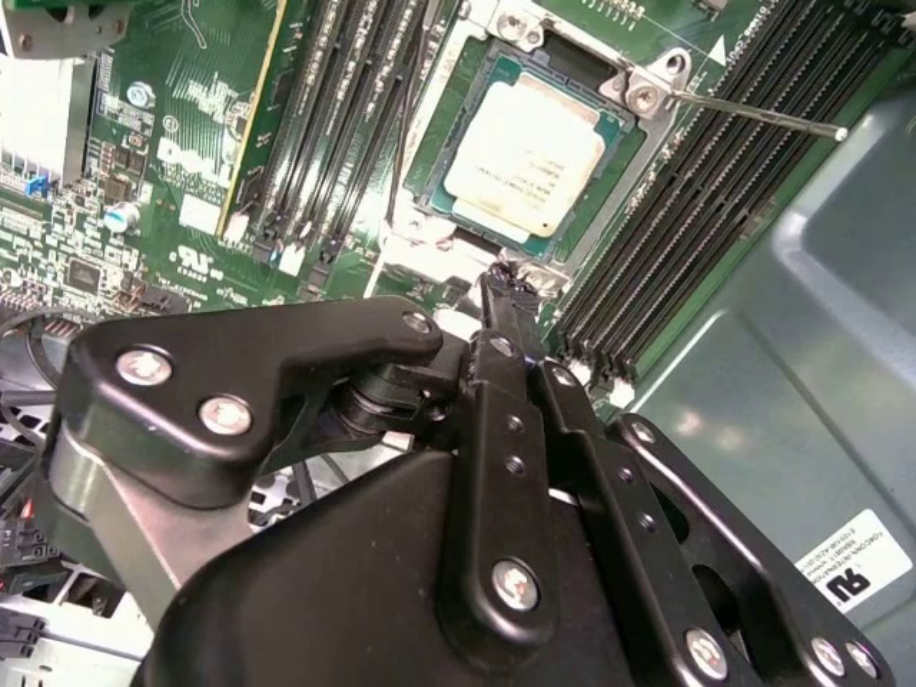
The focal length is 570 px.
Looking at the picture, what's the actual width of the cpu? 1.7 inches.
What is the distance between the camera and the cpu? 7.1 inches.
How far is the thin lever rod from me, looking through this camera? 5.3 inches.
